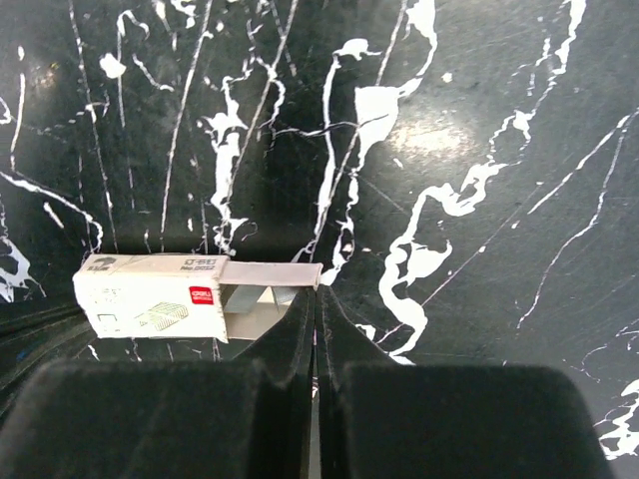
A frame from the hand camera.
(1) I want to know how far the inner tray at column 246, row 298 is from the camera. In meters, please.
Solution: 0.153 m
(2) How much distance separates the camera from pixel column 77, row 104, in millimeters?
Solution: 122 mm
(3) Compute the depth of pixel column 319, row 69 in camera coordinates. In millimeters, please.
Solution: 114 mm
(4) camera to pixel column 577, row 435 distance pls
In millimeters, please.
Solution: 29 mm
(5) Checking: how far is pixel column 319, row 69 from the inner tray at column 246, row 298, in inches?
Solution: 3.4 in
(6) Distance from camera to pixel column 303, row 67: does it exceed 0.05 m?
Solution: yep
